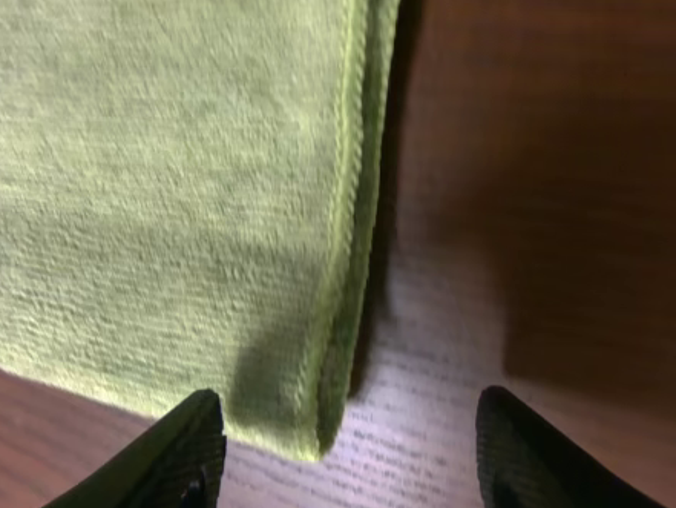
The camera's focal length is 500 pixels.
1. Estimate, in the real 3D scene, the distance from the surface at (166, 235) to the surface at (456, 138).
7.1 centimetres
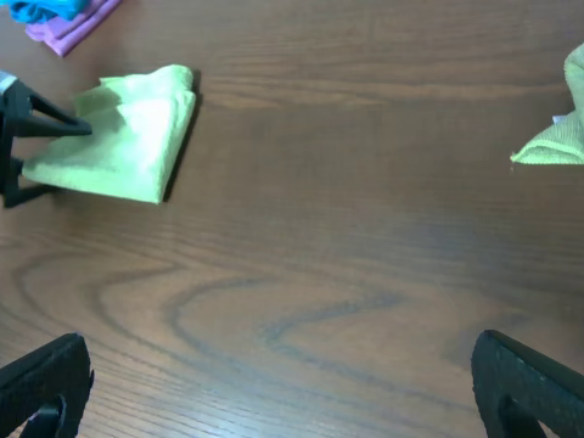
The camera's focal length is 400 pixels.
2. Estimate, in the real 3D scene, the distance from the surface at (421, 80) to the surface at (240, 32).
23.0 centimetres
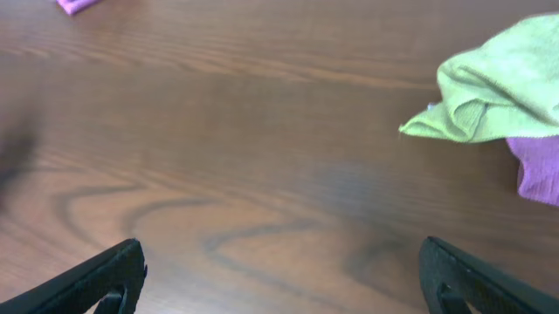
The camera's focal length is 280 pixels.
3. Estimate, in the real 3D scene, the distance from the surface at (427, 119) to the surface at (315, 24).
22.0 centimetres
